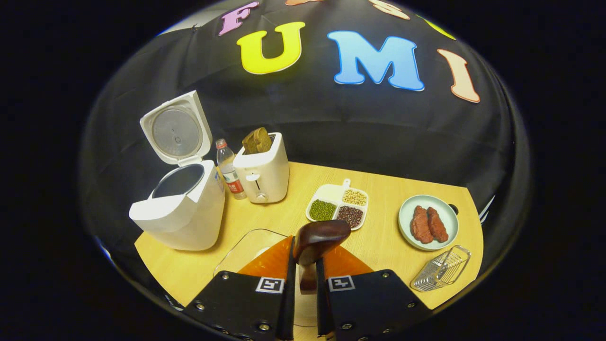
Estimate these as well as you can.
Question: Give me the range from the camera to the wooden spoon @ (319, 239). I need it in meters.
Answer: roughly 0.076 m

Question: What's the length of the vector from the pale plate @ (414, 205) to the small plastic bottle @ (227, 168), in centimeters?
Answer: roughly 53.9 cm

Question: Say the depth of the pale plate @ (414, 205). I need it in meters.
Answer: roughly 0.339 m

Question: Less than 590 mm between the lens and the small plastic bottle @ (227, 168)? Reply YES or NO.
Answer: YES

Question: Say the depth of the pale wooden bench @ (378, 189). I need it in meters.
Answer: roughly 0.435 m

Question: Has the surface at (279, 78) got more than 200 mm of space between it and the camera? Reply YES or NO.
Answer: YES

